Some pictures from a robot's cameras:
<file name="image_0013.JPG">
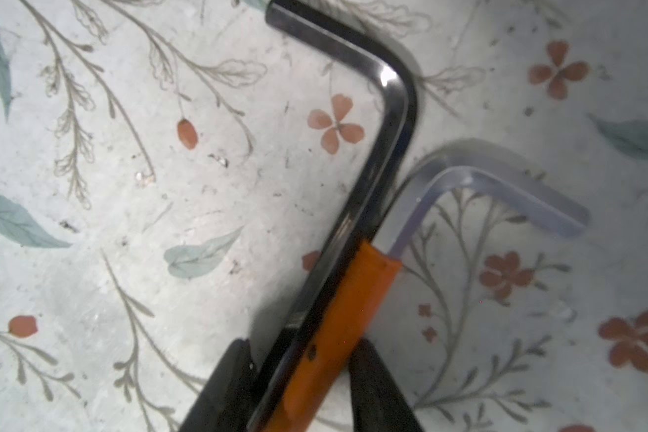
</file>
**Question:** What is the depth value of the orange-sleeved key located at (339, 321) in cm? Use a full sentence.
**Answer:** The distance from the camera to the orange-sleeved key located at (339, 321) is 8.7 centimetres.

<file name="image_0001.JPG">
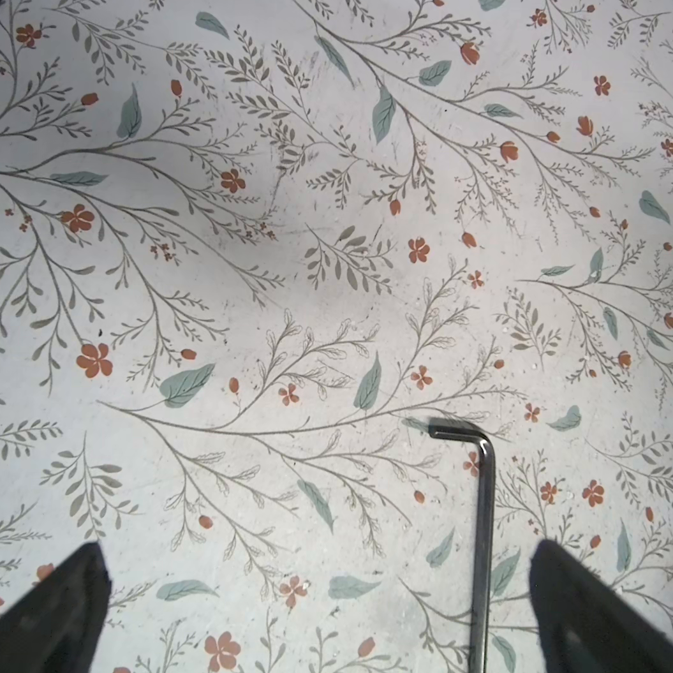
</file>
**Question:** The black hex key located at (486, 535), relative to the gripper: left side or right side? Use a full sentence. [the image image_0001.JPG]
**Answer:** With respect to the fingers, the black hex key located at (486, 535) is located on the right.

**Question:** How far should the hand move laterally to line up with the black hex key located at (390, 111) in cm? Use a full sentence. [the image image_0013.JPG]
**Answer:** Compared with the fingertips, the black hex key located at (390, 111) sits off to the side by 2.4 centimetres right.

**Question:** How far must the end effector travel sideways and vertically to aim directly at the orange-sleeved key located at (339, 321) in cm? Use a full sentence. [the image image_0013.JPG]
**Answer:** Centering the claw on the orange-sleeved key located at (339, 321) means moving it 1.0 centimetres right and 1.5 centimetres up.

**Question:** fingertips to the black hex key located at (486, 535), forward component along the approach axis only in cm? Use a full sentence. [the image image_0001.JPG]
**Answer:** The approach-axis offset between the TCP and the black hex key located at (486, 535) is 12.4 centimetres.

